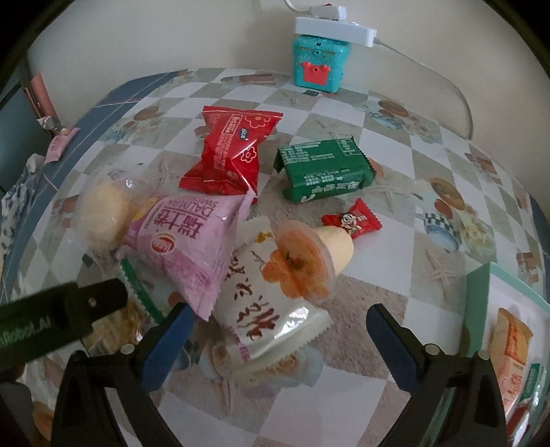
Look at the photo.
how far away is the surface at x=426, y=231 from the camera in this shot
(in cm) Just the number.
15.4

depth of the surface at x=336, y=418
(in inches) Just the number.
3.8

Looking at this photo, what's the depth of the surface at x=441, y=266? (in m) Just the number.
0.140

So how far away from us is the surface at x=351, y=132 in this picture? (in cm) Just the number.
20.9

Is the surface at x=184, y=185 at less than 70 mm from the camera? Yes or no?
no

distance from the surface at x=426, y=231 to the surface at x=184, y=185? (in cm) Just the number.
21.5

